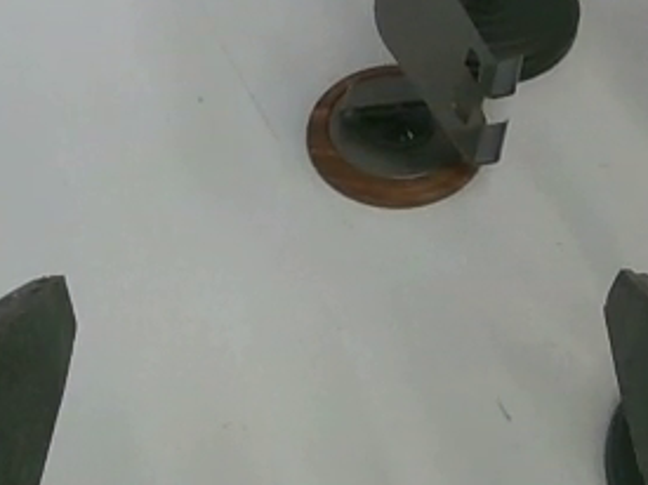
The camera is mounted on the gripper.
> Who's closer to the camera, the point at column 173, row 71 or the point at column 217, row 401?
point at column 217, row 401
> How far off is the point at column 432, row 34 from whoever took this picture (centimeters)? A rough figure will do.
41
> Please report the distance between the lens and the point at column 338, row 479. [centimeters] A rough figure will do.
38
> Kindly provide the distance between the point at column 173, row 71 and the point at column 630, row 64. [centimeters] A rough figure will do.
25
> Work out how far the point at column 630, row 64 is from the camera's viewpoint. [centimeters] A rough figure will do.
50
